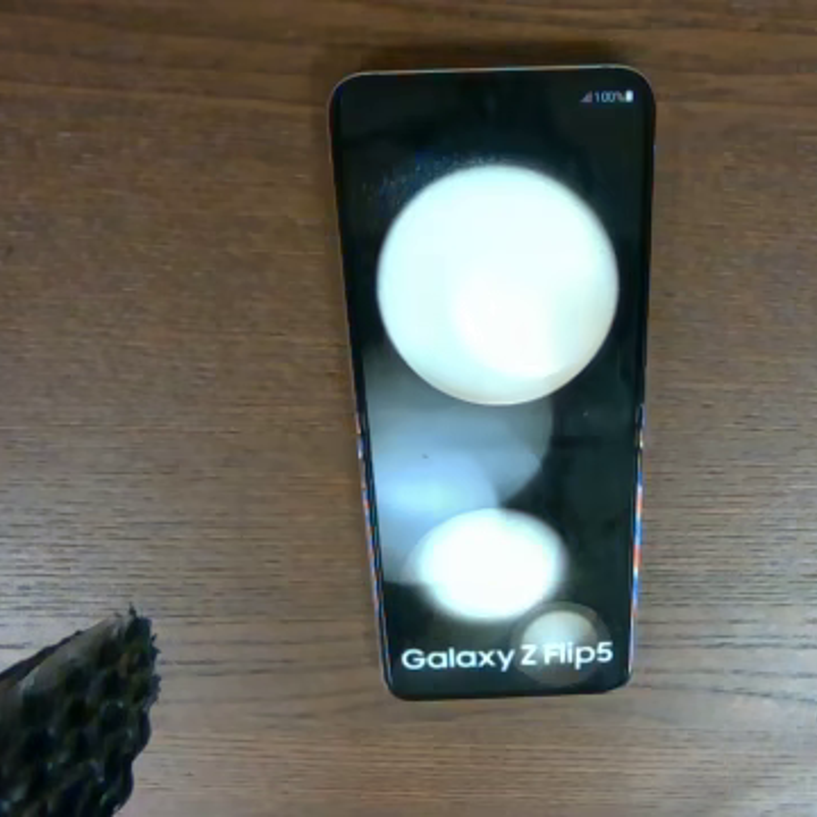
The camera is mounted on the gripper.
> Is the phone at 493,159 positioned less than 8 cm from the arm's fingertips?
No.
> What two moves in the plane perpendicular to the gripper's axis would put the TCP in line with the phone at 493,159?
Left by 0.2 cm; up by 5.0 cm.
